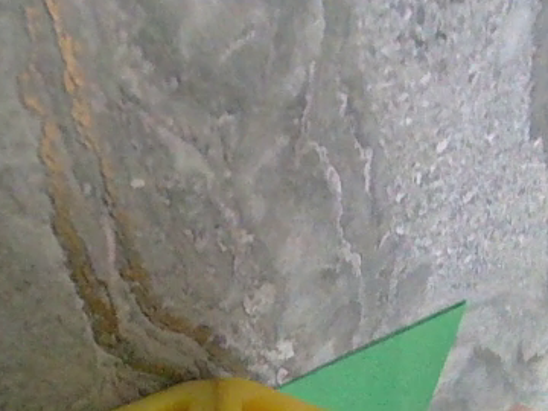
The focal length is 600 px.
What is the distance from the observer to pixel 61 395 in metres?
0.071

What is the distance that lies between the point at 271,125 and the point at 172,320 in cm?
2.9

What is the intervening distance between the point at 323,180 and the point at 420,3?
1.22 inches

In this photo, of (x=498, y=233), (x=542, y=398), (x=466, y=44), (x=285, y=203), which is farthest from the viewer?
(x=542, y=398)

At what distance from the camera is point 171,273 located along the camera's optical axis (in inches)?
3.02

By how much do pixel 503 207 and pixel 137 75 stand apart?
115 millimetres

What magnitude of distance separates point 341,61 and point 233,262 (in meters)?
0.032

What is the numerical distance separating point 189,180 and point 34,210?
0.020 meters

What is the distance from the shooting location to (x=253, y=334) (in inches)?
3.76

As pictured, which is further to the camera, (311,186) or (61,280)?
(311,186)

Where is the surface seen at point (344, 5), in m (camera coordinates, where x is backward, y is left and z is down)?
(-0.081, -0.009, -0.027)

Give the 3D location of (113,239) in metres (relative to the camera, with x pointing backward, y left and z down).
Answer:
(-0.068, 0.019, 0.004)

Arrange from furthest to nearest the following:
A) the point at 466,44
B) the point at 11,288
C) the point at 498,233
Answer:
the point at 498,233
the point at 466,44
the point at 11,288

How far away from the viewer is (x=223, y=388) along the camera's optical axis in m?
0.084

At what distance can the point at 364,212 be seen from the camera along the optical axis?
0.347 ft

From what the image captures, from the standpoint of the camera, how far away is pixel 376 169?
0.103 metres

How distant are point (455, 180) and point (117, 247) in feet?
0.266

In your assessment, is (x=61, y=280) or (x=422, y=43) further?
(x=422, y=43)

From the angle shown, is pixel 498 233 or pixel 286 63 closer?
pixel 286 63

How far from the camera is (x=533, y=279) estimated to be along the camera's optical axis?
0.637 ft

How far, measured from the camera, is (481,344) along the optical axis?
18.3 centimetres

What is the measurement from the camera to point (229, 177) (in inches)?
3.05

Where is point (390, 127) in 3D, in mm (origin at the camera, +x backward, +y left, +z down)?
(-101, -19, -13)
